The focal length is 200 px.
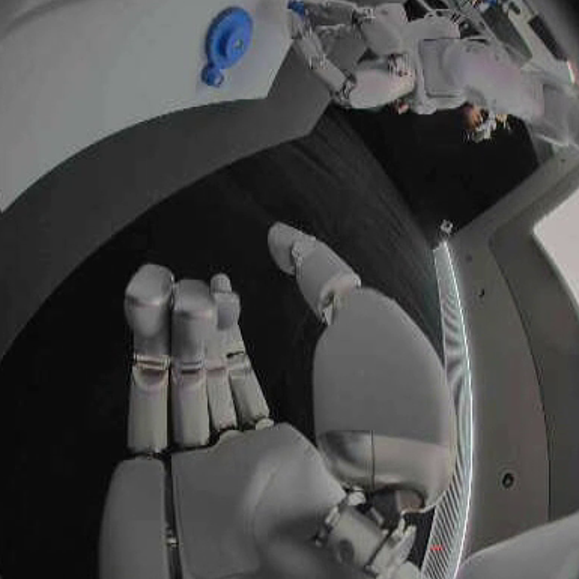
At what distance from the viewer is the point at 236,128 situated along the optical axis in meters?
0.334

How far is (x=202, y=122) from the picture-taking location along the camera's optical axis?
0.243 metres

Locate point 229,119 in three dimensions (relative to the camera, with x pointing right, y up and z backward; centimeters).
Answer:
(-9.8, 23.5, -29.3)

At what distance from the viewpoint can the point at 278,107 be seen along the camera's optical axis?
1.312 ft

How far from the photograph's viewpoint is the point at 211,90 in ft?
0.672

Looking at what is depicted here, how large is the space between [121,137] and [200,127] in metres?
0.132

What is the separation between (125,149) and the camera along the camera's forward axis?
15.8 centimetres

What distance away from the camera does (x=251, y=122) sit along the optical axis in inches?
14.22

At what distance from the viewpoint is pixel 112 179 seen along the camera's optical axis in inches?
6.46

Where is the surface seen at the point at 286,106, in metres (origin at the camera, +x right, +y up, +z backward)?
(-0.001, 0.358, -0.422)

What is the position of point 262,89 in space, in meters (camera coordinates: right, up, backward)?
(-0.041, 0.281, -0.290)

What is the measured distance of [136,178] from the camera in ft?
0.659

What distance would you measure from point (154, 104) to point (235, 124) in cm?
19.4

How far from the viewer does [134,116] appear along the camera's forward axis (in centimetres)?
13.8
